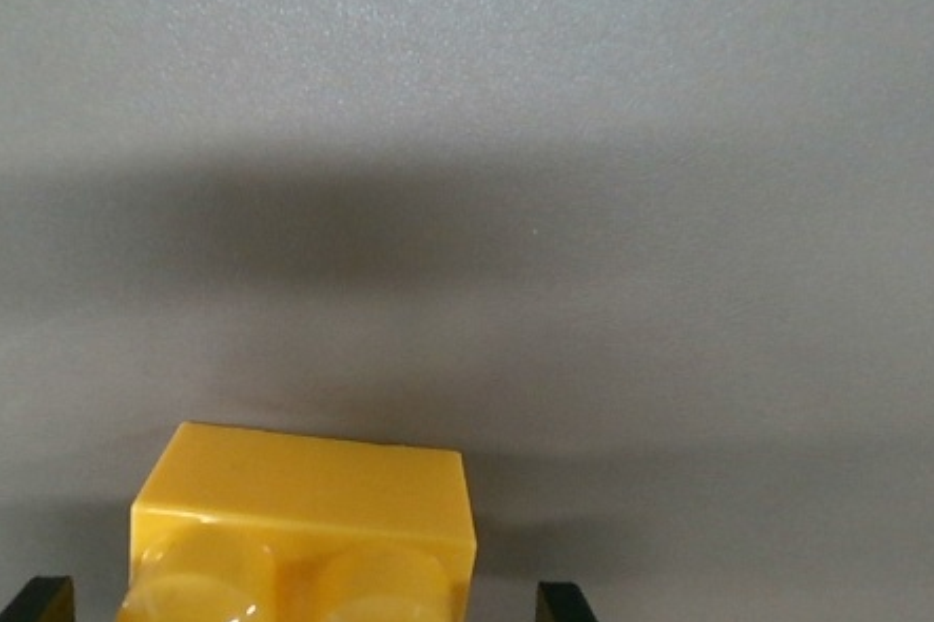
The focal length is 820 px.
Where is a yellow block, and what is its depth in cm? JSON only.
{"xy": [306, 553], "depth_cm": 14.6}
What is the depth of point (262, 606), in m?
0.136
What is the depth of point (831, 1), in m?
0.155
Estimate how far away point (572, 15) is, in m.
0.156
